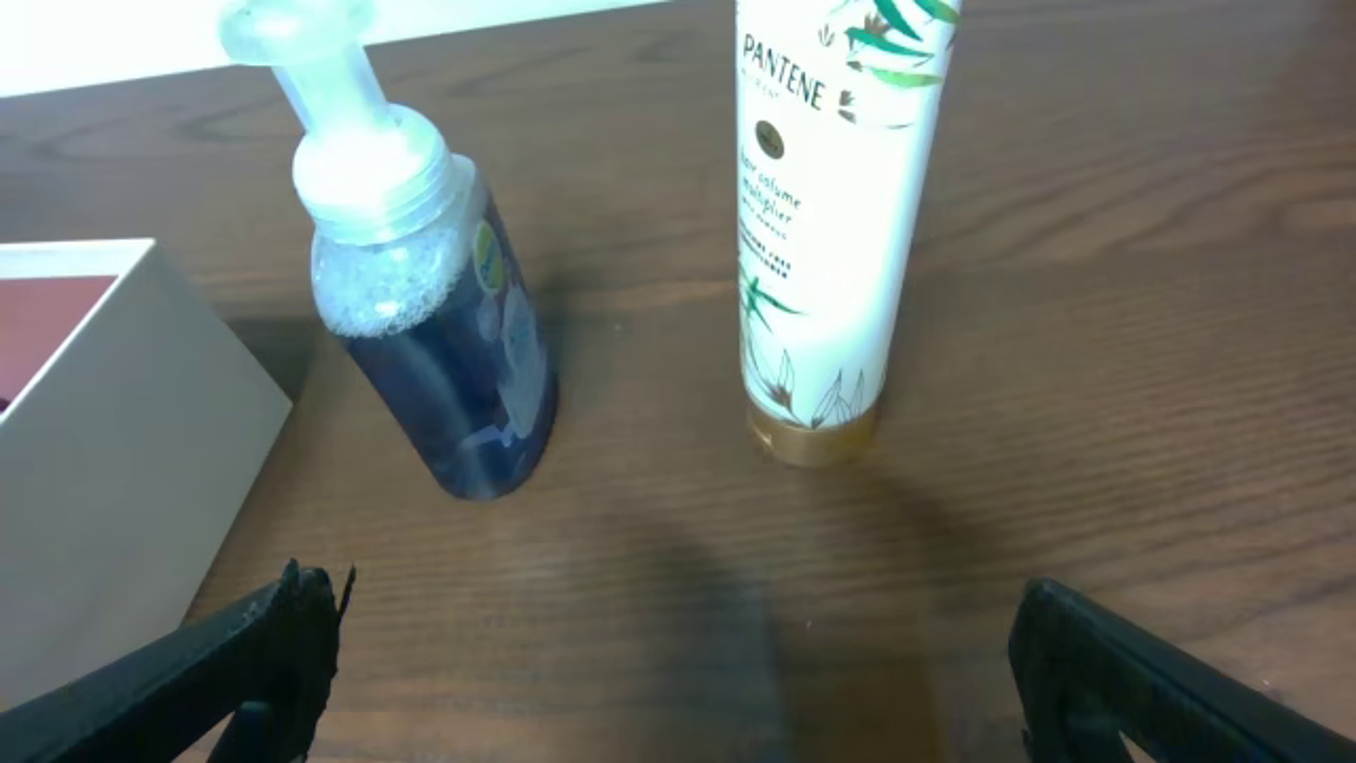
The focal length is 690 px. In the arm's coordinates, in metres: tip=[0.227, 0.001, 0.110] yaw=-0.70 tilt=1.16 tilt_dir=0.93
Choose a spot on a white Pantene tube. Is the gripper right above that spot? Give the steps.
White Pantene tube: pixel (840, 60)
Going straight down, the gripper lands: below the picture
Error right in the picture: about 0.038 m
Error up in the picture: about 0.103 m
Picture right, in the arm's axes = (cos(yaw), sin(yaw)) = (cos(-0.70), sin(-0.70)) = (0.765, -0.644)
Picture up, in the arm's axes = (-sin(yaw), cos(yaw)) = (0.644, 0.765)
Move = error right * picture right + error up * picture up = 0.038 * (0.765, -0.644) + 0.103 * (0.644, 0.765) = (0.095, 0.054) m
Goal = tip + move = (0.227, 0.001) + (0.095, 0.054) = (0.322, 0.055) m
Distance to move = sqrt(0.095^2 + 0.054^2) = 0.109 m
Lined up (within 0.02 m)? 0.109 >= 0.02, so no
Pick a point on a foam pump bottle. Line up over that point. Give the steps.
Foam pump bottle: pixel (416, 278)
Going straight down, the gripper lands: below the picture
Error right in the picture: about -0.074 m
Error up in the picture: about 0.109 m
Picture right, in the arm's axes = (cos(yaw), sin(yaw)) = (cos(-0.70), sin(-0.70)) = (0.765, -0.644)
Picture up, in the arm's axes = (-sin(yaw), cos(yaw)) = (0.644, 0.765)
Move = error right * picture right + error up * picture up = -0.074 * (0.765, -0.644) + 0.109 * (0.644, 0.765) = (0.014, 0.131) m
Goal = tip + move = (0.227, 0.001) + (0.014, 0.131) = (0.241, 0.132) m
Distance to move = sqrt(0.014^2 + 0.131^2) = 0.132 m
Already lined up (within 0.02 m)? 0.132 >= 0.02, so no
